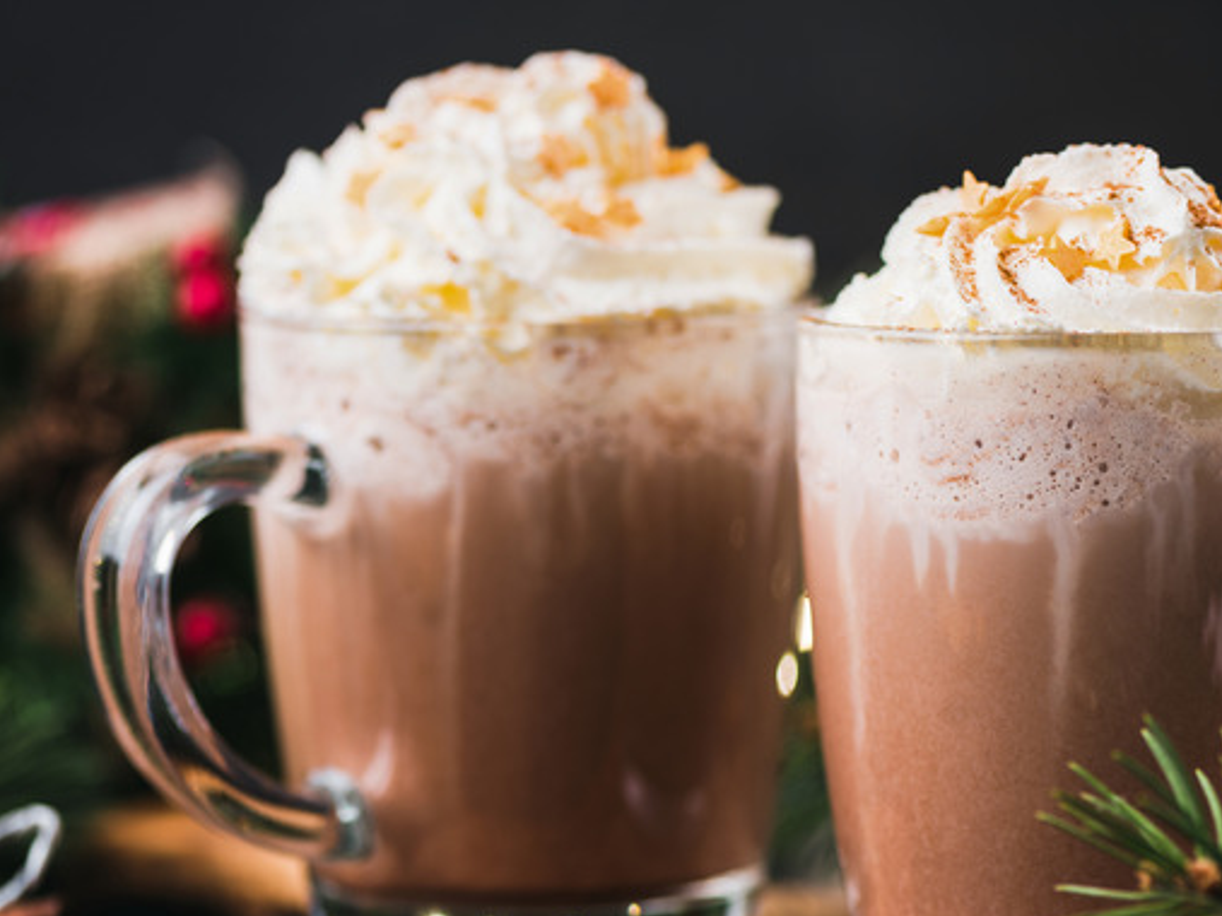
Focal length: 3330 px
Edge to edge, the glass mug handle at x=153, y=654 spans 4 centimetres.
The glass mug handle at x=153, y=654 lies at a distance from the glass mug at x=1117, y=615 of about 14 centimetres.
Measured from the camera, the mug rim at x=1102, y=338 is 42 centimetres away.
